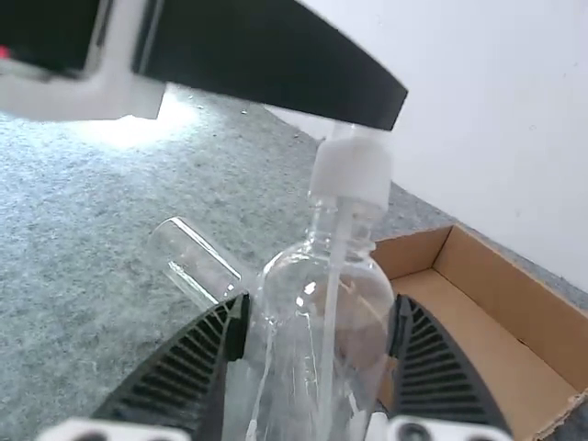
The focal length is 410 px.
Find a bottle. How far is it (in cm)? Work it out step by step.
Position in the image: (317, 339)
Opposite edges: (258, 279), (393, 294)
Size in pixels = sqrt((393 - 258)^2 + (294 - 279)^2) = 136 px
True size ≈ 4.3 cm
Distance = focal length * true size / size in pixels = 410 * 4.3 / 136 = 13.0 cm
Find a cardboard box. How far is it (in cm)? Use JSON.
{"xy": [521, 334], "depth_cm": 33.7}
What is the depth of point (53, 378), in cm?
22.8
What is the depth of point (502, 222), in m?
0.478
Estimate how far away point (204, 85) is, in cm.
7.4
